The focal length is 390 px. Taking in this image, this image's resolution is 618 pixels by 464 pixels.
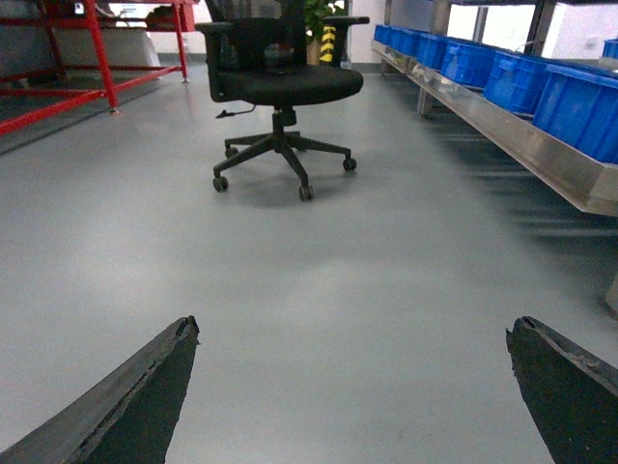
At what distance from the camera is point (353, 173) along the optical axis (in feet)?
5.698

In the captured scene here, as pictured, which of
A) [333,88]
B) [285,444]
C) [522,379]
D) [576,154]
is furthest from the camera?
[333,88]

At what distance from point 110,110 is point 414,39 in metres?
2.043

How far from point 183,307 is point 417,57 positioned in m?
1.999

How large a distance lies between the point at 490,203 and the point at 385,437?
3.604ft

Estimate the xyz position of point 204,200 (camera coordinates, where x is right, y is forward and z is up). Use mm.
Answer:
(-435, 1491, 154)

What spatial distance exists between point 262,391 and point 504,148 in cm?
99.0

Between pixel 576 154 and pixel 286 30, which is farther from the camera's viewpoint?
pixel 286 30

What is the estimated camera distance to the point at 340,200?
150.7cm

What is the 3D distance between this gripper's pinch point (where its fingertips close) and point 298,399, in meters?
0.705

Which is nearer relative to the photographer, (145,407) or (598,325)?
(145,407)

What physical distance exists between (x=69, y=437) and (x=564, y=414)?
94mm

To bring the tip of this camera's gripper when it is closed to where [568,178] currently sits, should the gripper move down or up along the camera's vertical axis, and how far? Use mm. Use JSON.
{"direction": "up", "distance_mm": 166}

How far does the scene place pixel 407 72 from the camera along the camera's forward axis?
7.842 feet

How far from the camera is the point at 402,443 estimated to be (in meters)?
0.674

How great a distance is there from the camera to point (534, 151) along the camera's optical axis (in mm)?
1023

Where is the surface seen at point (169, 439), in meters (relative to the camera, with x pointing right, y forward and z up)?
(-0.034, 0.089, -0.046)

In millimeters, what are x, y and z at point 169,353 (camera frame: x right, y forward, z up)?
(-33, 86, -25)

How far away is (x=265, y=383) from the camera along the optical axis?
0.774m

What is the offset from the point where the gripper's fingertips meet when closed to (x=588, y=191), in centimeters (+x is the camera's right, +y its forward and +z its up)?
(57.7, 72.4, 12.7)

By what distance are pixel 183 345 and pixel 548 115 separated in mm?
1187

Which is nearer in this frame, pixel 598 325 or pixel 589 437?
pixel 589 437

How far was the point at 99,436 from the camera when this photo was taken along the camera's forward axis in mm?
66

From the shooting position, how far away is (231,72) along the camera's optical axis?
1.456 m

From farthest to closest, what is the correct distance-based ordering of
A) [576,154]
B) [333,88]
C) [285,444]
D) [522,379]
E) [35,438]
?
1. [333,88]
2. [576,154]
3. [285,444]
4. [522,379]
5. [35,438]

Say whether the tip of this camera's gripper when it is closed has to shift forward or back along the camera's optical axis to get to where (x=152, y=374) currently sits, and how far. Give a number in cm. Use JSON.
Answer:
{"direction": "back", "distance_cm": 2.1}

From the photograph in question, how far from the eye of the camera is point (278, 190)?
157.2 cm
